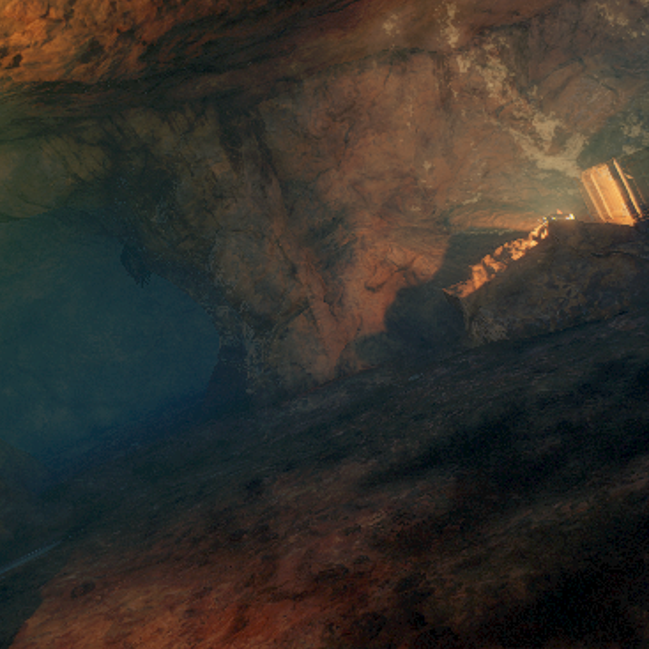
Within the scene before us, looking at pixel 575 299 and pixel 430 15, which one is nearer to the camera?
pixel 575 299

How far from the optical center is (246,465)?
24.3 feet

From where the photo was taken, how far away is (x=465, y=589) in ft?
11.2

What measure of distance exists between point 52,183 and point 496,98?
28.1 feet

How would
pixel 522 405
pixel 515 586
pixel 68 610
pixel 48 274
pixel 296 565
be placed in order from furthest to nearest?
1. pixel 48 274
2. pixel 522 405
3. pixel 68 610
4. pixel 296 565
5. pixel 515 586

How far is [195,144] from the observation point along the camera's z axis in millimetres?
8759

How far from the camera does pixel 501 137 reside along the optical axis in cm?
1184

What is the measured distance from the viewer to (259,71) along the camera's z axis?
836 centimetres

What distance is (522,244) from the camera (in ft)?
31.1

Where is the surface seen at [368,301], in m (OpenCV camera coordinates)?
(0.79, -0.50, 10.82)

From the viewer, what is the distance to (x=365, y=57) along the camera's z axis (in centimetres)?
960

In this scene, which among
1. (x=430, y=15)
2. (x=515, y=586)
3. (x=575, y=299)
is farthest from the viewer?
(x=430, y=15)

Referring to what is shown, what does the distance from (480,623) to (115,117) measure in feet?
24.5

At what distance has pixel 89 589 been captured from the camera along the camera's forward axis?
5.25 m

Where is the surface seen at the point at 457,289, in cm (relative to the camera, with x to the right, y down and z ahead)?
(214, -65, 966)

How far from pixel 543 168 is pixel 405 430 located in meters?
8.47

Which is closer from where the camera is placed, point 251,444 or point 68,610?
point 68,610

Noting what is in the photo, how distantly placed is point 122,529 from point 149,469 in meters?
2.24

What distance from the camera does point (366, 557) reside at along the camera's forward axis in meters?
4.12

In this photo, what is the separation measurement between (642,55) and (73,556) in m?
12.7

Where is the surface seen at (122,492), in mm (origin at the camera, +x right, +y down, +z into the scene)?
(-2926, 2352, 8352)

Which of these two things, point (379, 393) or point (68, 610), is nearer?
point (68, 610)

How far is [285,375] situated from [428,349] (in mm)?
2512
